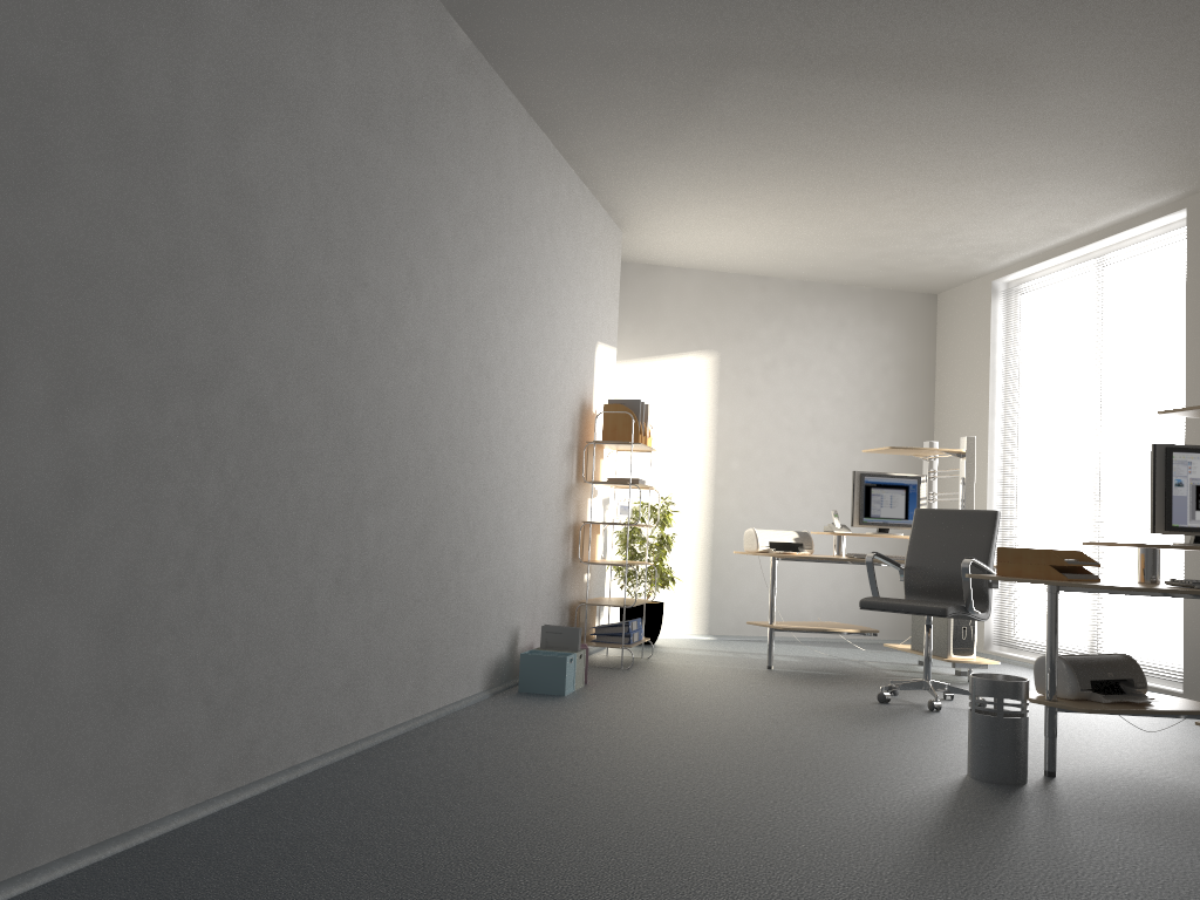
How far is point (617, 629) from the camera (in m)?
6.560
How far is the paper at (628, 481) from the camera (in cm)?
678.0
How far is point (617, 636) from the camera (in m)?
6.567
